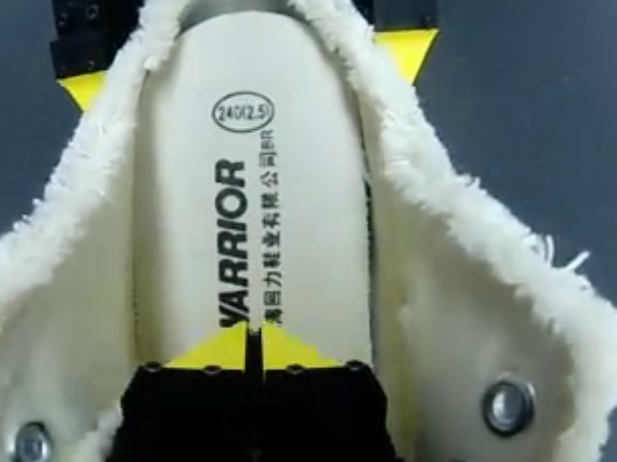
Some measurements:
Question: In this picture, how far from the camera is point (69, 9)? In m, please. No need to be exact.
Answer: 0.10 metres

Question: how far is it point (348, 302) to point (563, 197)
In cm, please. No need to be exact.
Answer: 10 centimetres

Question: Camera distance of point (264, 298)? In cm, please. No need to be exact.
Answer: 11 centimetres

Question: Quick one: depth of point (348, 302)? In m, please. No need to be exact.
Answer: 0.11 metres

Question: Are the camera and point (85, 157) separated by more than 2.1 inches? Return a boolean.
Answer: True

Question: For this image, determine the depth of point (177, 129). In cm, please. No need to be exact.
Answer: 11 centimetres

